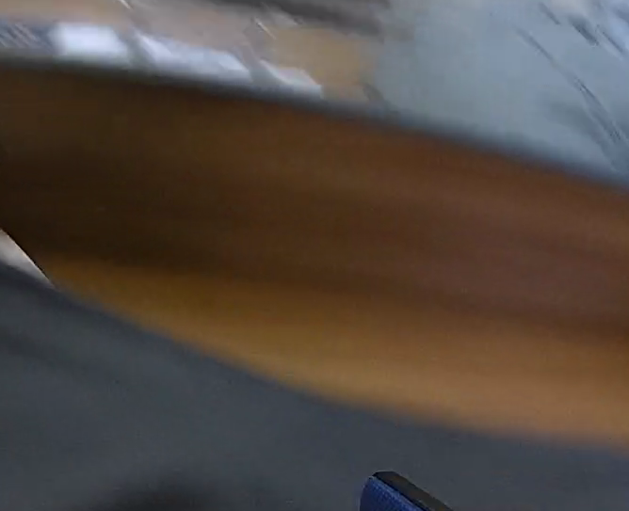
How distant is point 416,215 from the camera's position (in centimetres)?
48.2

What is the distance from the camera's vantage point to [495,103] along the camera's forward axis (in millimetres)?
454

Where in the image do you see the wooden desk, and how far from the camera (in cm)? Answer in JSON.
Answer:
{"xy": [442, 338], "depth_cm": 49.8}

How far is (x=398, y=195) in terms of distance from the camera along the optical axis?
18.54 inches

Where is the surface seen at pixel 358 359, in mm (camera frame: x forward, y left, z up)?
(453, -29, -66)

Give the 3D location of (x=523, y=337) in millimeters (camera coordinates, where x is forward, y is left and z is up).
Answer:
(532, -165, -60)

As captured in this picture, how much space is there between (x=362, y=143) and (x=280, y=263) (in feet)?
0.336

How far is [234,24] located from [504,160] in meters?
0.201

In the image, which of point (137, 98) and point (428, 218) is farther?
point (428, 218)

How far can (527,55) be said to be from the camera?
1.429 feet

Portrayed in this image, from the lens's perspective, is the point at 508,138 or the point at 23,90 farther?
the point at 508,138

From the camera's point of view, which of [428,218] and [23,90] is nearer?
[23,90]

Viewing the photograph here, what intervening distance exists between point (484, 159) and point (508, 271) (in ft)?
0.330

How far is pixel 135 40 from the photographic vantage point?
387mm

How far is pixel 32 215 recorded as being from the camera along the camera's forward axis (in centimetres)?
43.2

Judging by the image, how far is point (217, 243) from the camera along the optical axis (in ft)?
1.541

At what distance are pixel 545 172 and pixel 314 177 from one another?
0.168 meters

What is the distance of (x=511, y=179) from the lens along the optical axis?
47.9cm
